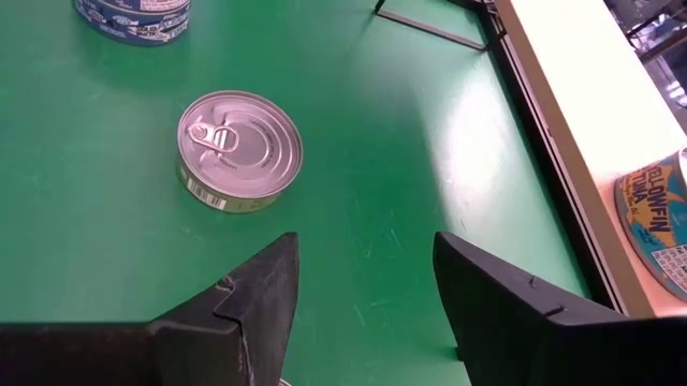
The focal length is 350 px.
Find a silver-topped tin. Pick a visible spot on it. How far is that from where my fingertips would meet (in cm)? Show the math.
Where the fingertips would meet: at (375, 249), depth ~ 10.9 cm
Silver-topped tin: at (238, 150), depth ~ 23.9 cm
Ahead = object depth - fingertip depth = 23.9 - 10.9 = 13.0 cm
Right of the fingertips ~ -8.1 cm
Down from the fingertips ~ -4.5 cm
Distance = sqrt(ahead**2 + right**2 + down**2) = sqrt(13.0**2 + (-8.1)**2 + (-4.5)**2) = 16.0 cm
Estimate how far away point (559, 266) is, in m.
0.393
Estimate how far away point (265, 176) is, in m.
0.240
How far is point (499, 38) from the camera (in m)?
0.520
